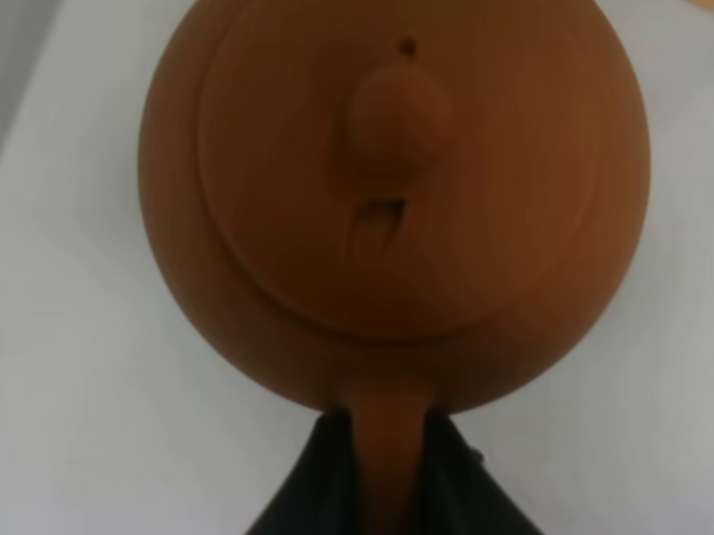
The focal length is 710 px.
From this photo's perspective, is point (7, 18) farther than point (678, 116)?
Yes

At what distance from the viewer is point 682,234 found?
0.197 meters

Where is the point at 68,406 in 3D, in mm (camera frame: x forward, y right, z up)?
(286, -114, -55)

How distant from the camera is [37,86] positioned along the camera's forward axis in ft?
0.964

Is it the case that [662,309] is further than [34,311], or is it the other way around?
[34,311]

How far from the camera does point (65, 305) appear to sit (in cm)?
28.7

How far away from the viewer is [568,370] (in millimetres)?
209

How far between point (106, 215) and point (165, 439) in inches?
3.47

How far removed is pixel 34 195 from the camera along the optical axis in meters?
0.293

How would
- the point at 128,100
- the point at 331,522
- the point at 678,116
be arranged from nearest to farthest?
the point at 331,522 → the point at 678,116 → the point at 128,100

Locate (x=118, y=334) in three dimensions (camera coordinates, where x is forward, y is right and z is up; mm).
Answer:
(276, -91, -26)

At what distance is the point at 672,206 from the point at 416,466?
133 millimetres

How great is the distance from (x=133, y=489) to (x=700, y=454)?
197mm

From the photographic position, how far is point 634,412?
7.94 inches

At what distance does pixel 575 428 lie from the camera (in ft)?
0.683

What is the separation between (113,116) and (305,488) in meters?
0.221

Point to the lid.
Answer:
[399, 158]

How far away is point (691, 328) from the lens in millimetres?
196
